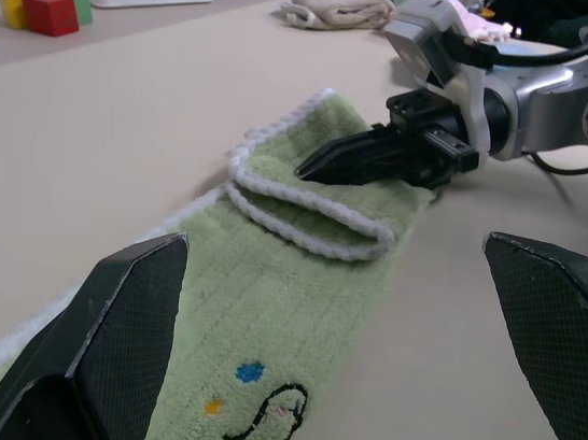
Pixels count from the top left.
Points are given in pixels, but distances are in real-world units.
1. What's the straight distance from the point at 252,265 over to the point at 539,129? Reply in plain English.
The point at 252,265 and the point at 539,129 are 8.2 in apart.
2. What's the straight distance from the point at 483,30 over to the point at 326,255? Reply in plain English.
The point at 483,30 and the point at 326,255 are 21.8 in apart.
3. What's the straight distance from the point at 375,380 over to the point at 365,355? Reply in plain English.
The point at 375,380 and the point at 365,355 are 0.5 in apart.
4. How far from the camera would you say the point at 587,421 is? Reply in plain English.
Seen from the camera, the point at 587,421 lies at a depth of 2.6 in.
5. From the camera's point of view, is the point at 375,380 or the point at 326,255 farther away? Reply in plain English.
Seen from the camera, of the point at 326,255 and the point at 375,380 the further one is the point at 326,255.
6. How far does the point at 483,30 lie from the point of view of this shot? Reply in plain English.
The range from the camera to the point at 483,30 is 23.7 in.
